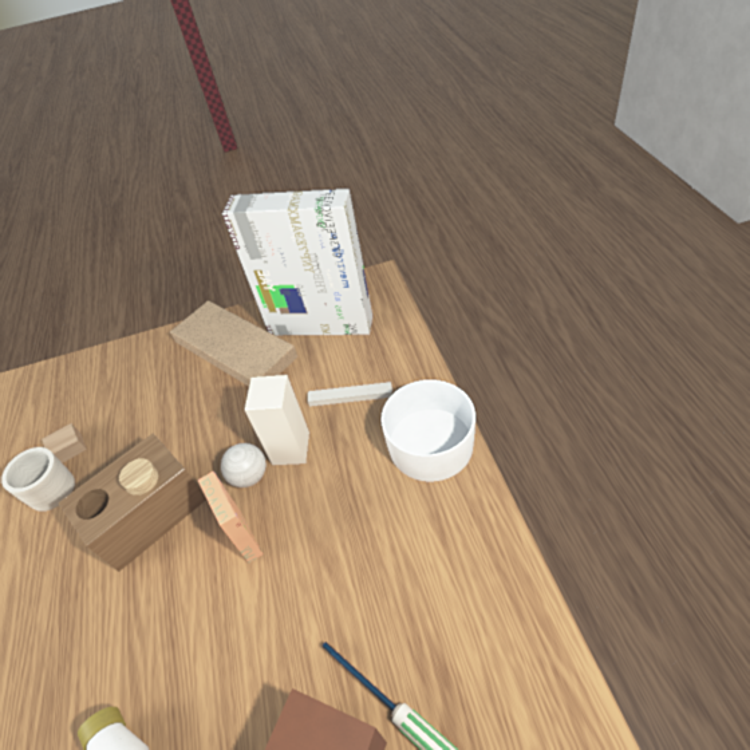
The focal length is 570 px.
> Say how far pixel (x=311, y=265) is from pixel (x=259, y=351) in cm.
About 12.2 centimetres.
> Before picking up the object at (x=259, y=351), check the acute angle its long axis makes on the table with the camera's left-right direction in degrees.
About 38 degrees.
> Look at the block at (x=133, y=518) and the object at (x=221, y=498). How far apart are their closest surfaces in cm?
About 3.5 centimetres.
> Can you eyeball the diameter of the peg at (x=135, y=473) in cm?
About 3.0 centimetres.
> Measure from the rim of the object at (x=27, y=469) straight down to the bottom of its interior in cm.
About 4.0 centimetres.
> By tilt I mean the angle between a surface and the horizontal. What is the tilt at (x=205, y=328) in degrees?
About 0 degrees.
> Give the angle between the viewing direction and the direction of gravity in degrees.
About 41 degrees.
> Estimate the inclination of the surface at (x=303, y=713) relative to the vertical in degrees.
About 90 degrees.
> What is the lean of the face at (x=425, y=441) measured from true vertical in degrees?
About 90 degrees.
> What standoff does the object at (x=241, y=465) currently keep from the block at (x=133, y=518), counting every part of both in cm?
About 2.5 centimetres.
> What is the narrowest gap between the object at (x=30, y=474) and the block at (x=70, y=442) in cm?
About 0.5 centimetres.
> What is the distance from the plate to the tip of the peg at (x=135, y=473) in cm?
About 1.3 centimetres.
